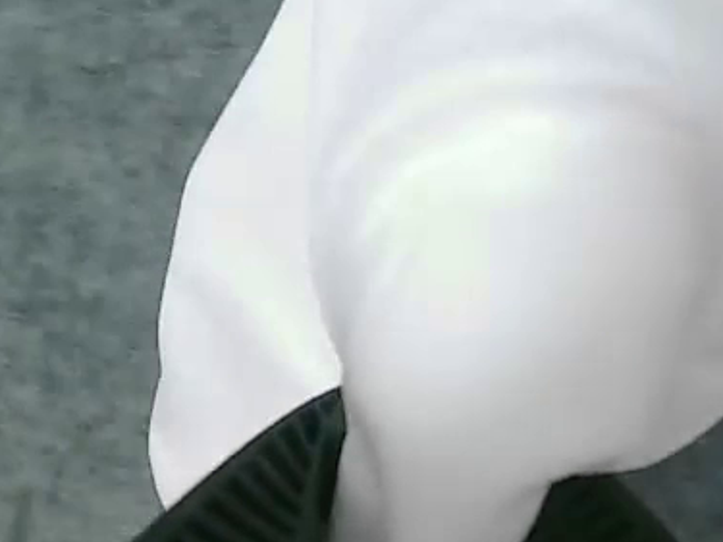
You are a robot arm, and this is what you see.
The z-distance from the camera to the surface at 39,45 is 24.7 cm.
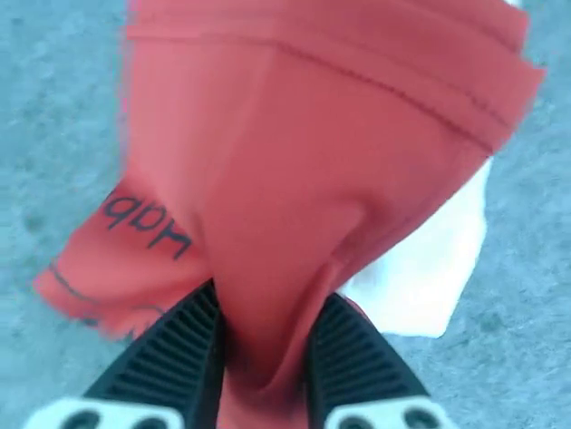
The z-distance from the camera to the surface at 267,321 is 11.5 cm.
